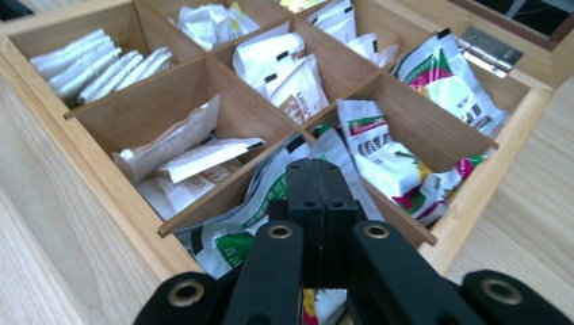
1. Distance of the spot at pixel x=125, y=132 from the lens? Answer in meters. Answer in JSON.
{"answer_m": 0.148}
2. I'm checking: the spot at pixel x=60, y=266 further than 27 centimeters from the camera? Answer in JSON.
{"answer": false}
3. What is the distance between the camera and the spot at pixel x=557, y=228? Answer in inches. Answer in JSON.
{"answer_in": 8.4}
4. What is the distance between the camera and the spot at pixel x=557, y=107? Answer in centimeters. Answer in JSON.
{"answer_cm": 29.4}
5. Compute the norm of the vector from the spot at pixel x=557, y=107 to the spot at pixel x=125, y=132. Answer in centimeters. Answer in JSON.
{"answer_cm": 38.4}
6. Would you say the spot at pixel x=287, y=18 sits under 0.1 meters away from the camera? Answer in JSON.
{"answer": false}
